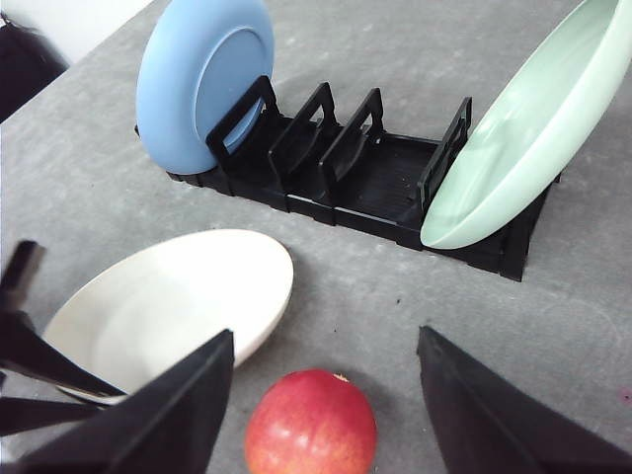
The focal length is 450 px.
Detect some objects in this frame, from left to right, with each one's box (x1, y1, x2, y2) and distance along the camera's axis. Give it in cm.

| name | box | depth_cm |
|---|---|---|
| blue plate | [136, 0, 274, 175] | 38.2 |
| black dish rack | [169, 76, 550, 281] | 44.4 |
| red apple | [245, 369, 377, 474] | 24.9 |
| light green plate | [421, 0, 632, 249] | 32.2 |

